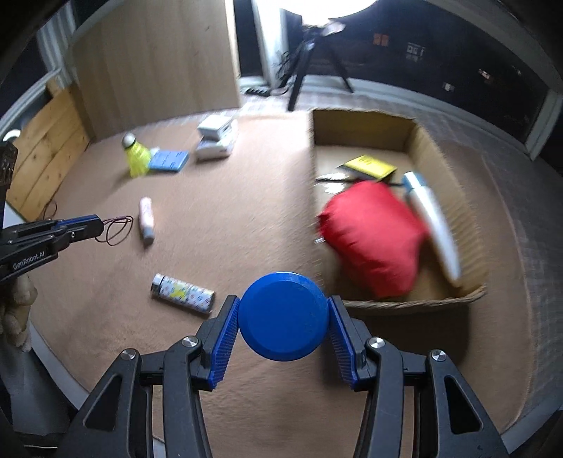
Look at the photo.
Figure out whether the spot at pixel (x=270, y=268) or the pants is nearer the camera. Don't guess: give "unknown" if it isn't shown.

unknown

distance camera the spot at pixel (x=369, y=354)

About 7.2 centimeters

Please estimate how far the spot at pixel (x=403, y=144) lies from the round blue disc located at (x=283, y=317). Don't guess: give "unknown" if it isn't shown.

About 32.1 centimeters

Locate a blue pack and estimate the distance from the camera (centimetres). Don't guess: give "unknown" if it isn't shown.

(x=168, y=161), 31.6 centimeters

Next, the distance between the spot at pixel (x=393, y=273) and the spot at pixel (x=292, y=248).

About 11.2 centimeters

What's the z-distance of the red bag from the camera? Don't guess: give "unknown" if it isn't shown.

About 15.9 centimeters

